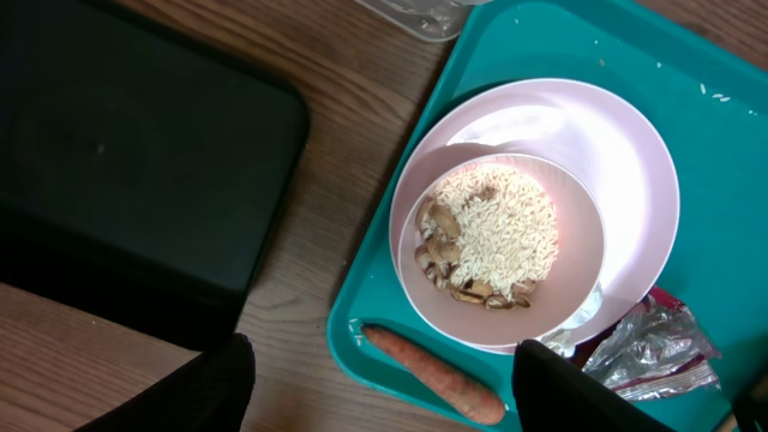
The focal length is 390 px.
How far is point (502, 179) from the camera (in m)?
0.25
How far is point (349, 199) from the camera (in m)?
0.27
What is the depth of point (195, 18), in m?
0.24
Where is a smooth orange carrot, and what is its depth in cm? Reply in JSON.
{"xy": [462, 391], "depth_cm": 28.4}
